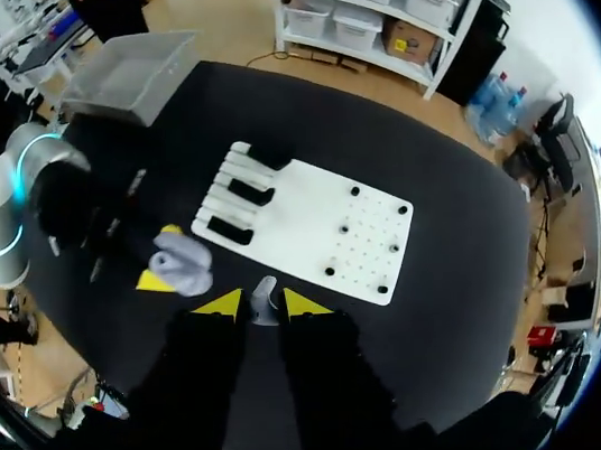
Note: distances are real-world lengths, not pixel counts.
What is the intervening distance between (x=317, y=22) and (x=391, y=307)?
5.341 ft

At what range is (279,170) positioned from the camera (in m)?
0.34

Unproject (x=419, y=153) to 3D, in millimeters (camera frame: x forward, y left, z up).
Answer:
(368, -214, 119)

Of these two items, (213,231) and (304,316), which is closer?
(304,316)

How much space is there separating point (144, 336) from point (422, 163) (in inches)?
20.73

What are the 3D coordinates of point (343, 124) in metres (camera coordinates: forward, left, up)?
(0.373, -0.077, 0.168)

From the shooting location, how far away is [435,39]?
98.9cm

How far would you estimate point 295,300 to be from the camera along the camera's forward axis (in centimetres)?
10.3

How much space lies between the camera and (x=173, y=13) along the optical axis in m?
1.62

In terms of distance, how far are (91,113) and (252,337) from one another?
22.94 inches

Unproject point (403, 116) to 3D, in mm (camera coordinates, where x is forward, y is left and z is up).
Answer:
(388, -202, 199)

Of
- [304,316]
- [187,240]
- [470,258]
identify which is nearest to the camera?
[304,316]

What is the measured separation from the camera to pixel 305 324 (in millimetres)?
87

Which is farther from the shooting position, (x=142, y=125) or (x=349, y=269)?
(x=142, y=125)

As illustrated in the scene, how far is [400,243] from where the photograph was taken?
0.32 metres

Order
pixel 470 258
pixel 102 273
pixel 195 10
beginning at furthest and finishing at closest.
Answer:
pixel 195 10
pixel 470 258
pixel 102 273

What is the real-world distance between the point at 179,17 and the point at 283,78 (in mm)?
2637

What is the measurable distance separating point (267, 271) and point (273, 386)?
0.554 feet

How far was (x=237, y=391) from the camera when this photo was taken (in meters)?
0.27

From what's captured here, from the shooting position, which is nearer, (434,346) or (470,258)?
(434,346)

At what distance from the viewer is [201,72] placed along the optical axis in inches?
15.55

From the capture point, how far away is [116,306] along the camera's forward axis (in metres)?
0.27

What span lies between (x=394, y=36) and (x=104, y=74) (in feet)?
5.21
